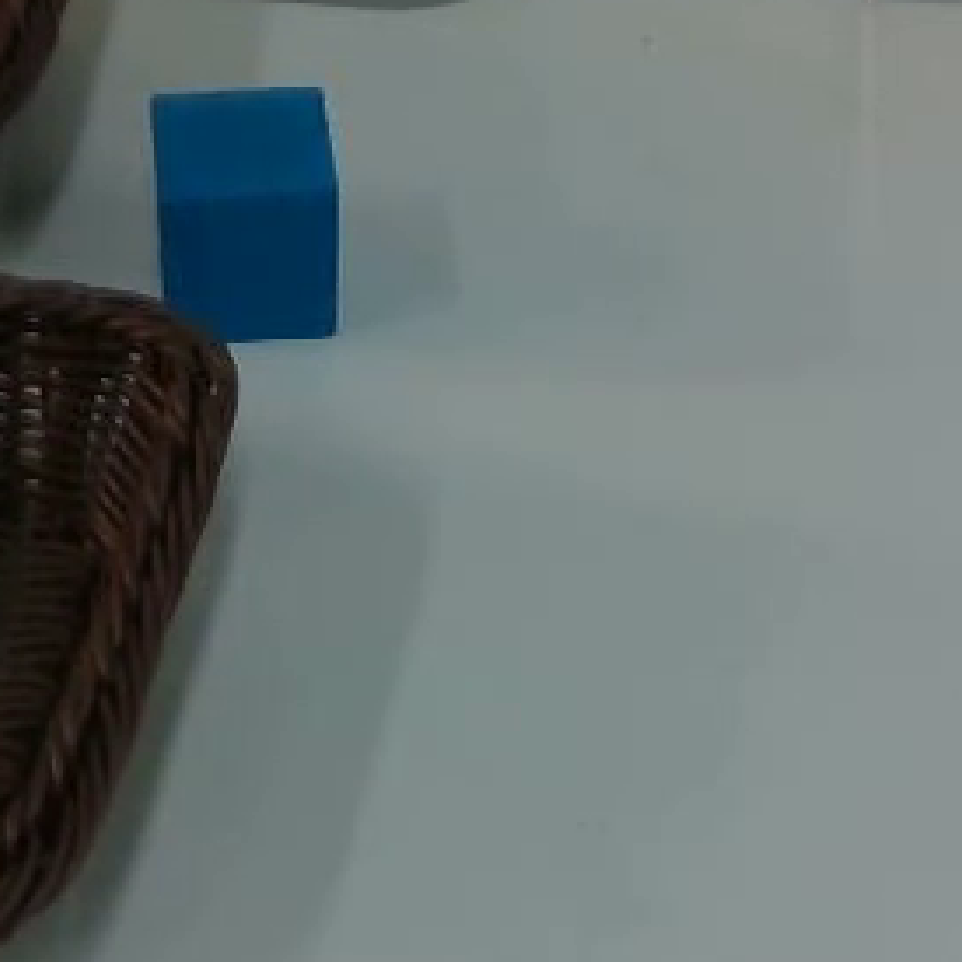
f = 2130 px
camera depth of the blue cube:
57.5 centimetres
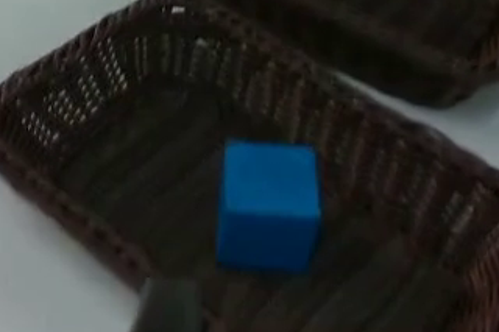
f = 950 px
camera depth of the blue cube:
49.7 centimetres
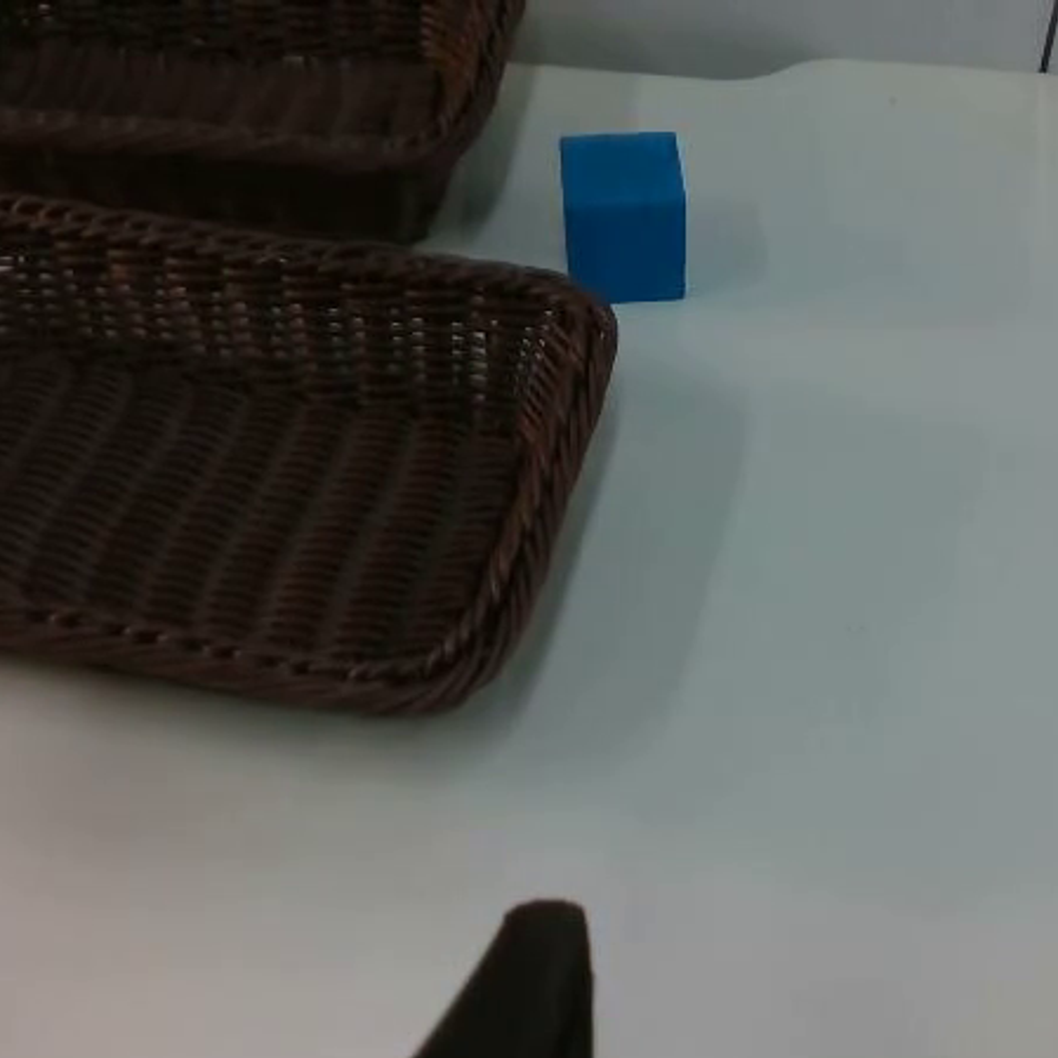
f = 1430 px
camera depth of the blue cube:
57.7 centimetres
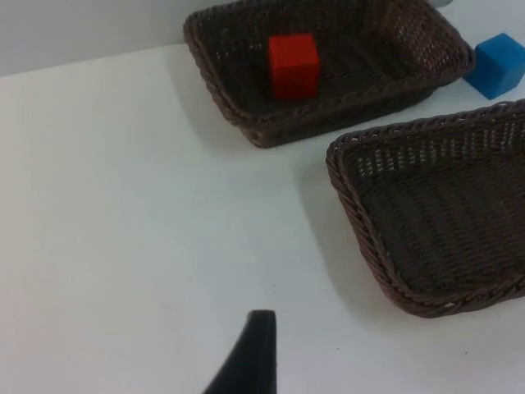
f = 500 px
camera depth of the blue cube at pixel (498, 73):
58.6 centimetres
